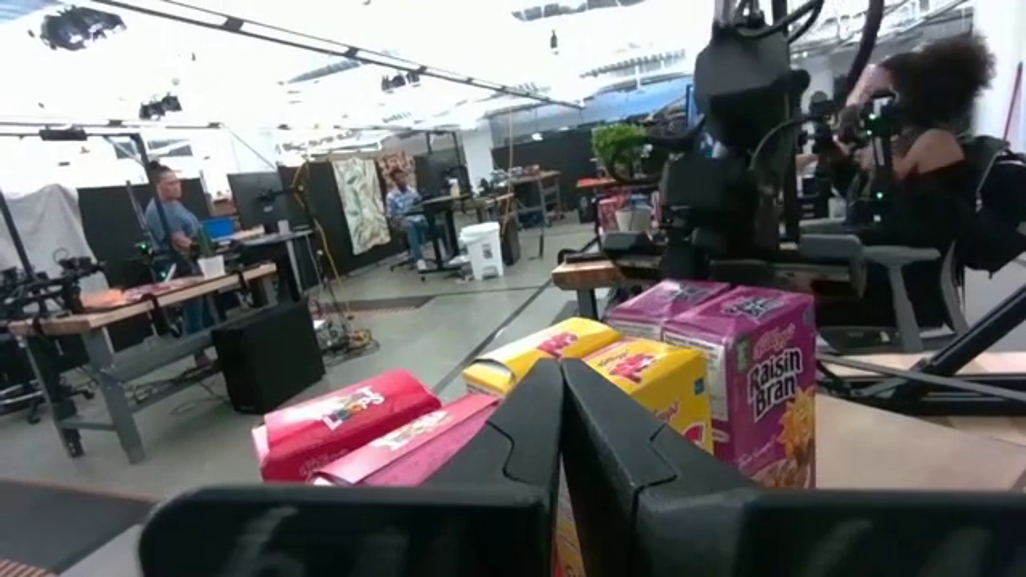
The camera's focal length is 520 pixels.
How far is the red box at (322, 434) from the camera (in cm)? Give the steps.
Physical size ~ 7.0 cm
Edges: (259, 457), (433, 396)
Apparent size = sqrt((433 - 259)**2 + (457 - 396)**2) = 184 px
Distance = focal length * physical size / apparent size = 520 * 7.0 / 184 = 19.8 cm
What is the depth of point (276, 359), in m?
3.230
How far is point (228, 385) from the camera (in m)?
3.180
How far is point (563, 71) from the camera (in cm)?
538.8
